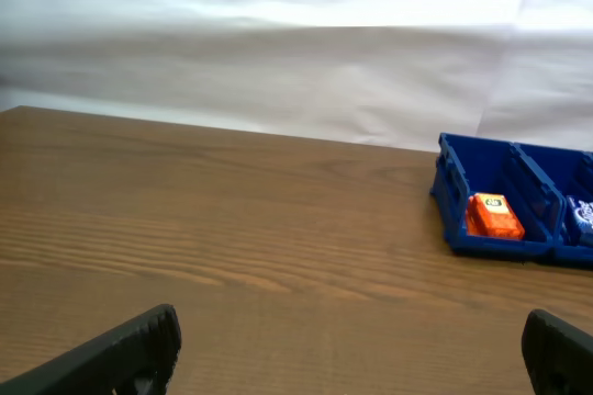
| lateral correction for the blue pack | 9.5 inches to the right |
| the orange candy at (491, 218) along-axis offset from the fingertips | 10.4 inches |
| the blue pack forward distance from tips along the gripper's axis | 10.3 inches |
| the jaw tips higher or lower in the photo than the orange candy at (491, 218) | lower |
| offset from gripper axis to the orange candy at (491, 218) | 5.5 inches to the right, then 4.4 inches down |
